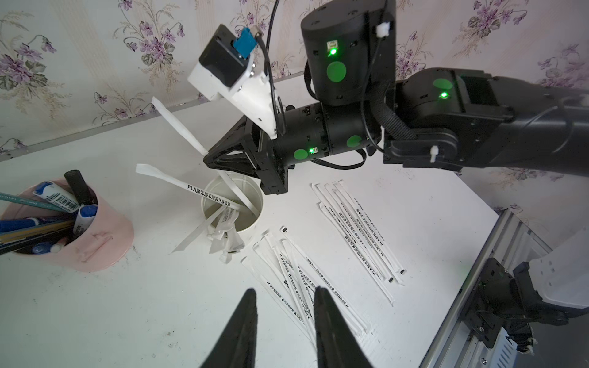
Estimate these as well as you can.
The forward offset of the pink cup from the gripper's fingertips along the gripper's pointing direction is 6.2 in.
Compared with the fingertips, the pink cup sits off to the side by 10.1 in to the left.
